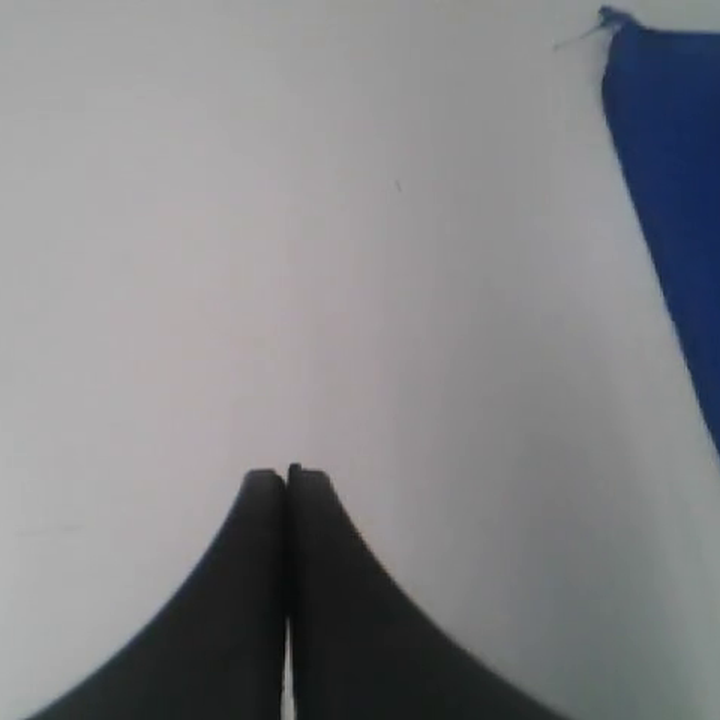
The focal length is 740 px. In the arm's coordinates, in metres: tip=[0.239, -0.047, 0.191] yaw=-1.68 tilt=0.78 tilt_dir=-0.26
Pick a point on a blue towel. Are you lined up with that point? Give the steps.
Blue towel: at (678, 89)
Going straight down, the gripper lands at: (208, 596)
Gap right in the image: about 0.248 m
Gap up in the image: about 0.268 m
Image right, in the arm's axes = (cos(yaw), sin(yaw)) = (cos(-1.68), sin(-1.68)) = (-0.109, -0.994)
Image up, in the arm's axes = (-sin(yaw), cos(yaw)) = (0.994, -0.109)
Move = gap right * image right + gap up * image up = 0.248 * (-0.109, -0.994) + 0.268 * (0.994, -0.109) = (0.239, -0.276) m
Goal = tip + move = (0.239, -0.047) + (0.239, -0.276) = (0.478, -0.323) m
Distance to move = sqrt(0.239^2 + (-0.276)^2) = 0.365 m
Lined up (within 0.02 m)? 0.365 >= 0.02, so no
